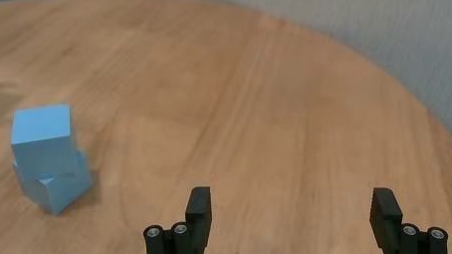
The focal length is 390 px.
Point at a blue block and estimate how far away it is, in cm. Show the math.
Position in the image: (43, 141)
Edges: (38, 108), (47, 177)
Apparent span = sqrt((47 - 38)**2 + (177 - 108)**2) = 70 px
Actual span ~ 4.1 cm
Distance from the camera = focal length * actual span / apparent span = 390 * 4.1 / 70 = 22.8 cm
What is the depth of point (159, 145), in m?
0.303
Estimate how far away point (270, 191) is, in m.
0.279
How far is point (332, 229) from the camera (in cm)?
25.9
